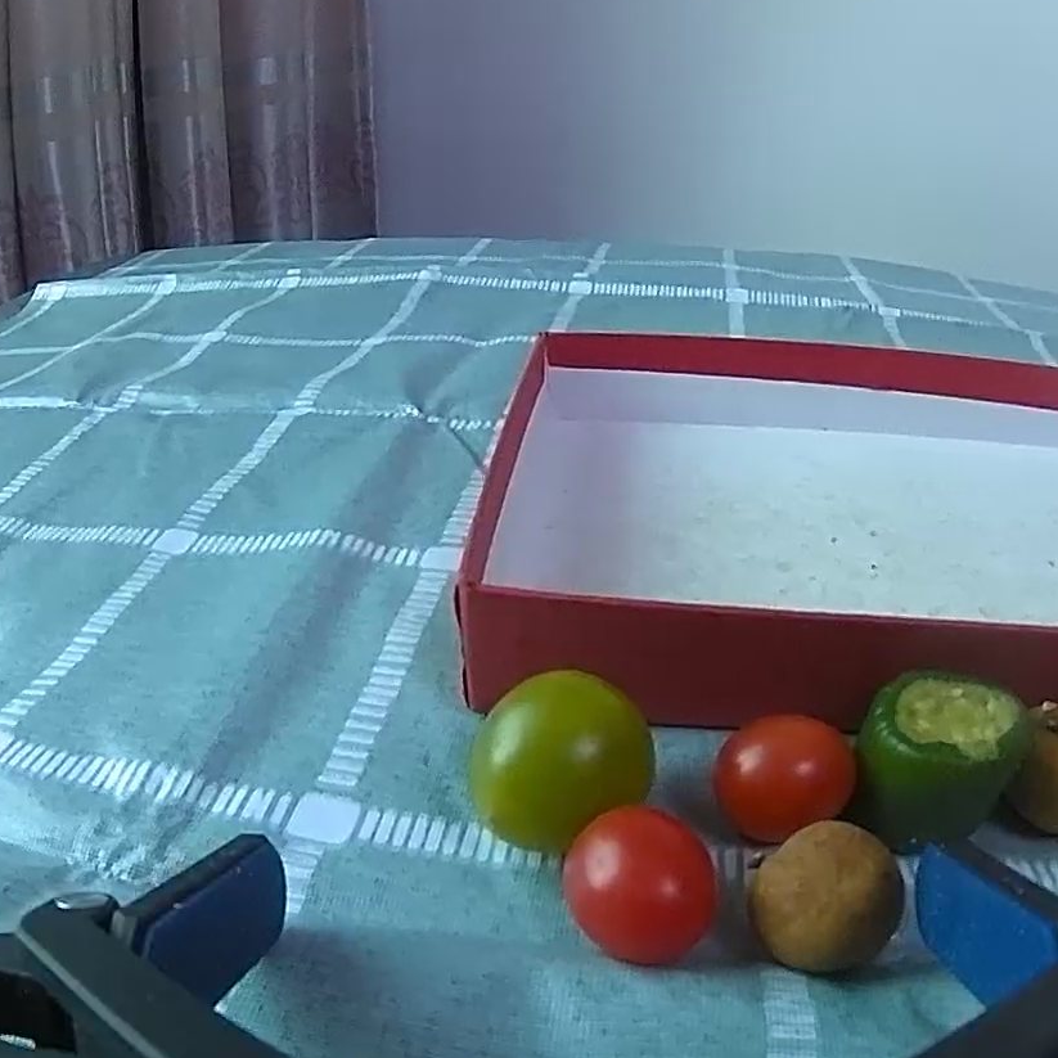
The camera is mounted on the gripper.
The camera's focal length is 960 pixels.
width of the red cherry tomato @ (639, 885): 2.7 centimeters
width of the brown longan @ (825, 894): 2.7 centimeters
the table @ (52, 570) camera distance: 26.3 centimeters
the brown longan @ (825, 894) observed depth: 15.1 centimeters
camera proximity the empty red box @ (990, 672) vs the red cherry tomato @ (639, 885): The red cherry tomato
